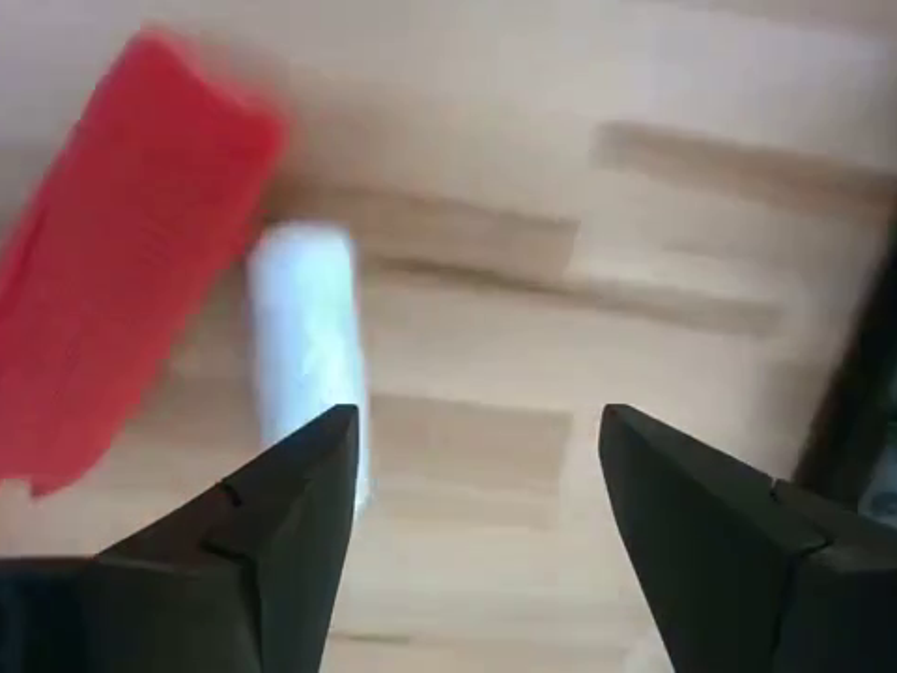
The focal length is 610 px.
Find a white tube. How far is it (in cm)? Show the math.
Pixel: (303, 356)
Edges: (255, 374), (363, 365)
Apparent size = √((363 − 255)² + (374 − 365)²) = 108 px
Actual size ≈ 2.9 cm
Depth = focal length × actual size ÷ apparent size = 610 × 2.9 ÷ 108 = 16.4 cm
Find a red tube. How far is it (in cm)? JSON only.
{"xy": [103, 262], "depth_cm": 13.2}
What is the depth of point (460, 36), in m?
0.159
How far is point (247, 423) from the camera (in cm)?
19.1
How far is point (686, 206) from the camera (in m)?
0.182
